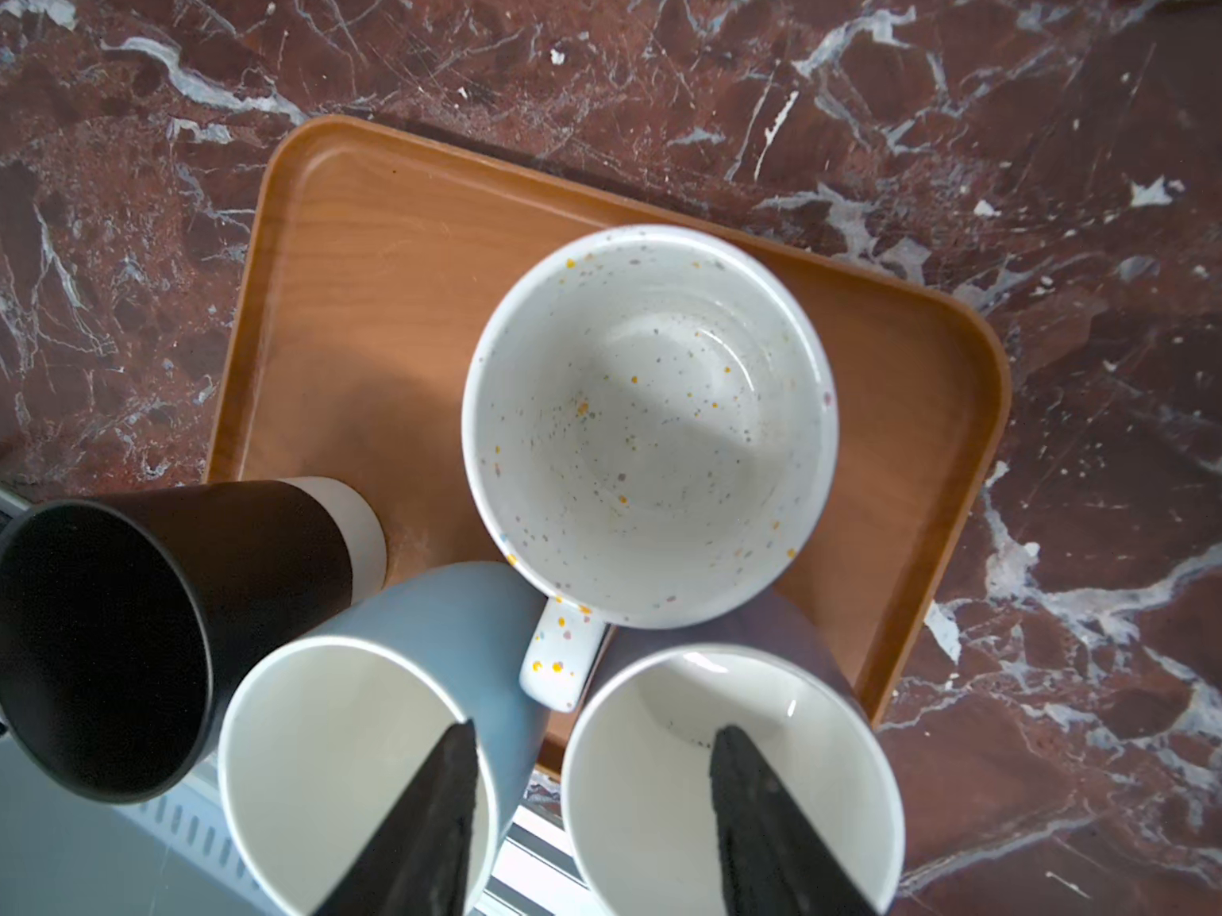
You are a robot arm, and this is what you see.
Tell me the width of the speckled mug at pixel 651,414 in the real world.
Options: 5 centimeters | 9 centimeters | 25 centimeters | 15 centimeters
9 centimeters

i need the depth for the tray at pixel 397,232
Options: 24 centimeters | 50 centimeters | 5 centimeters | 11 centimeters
24 centimeters

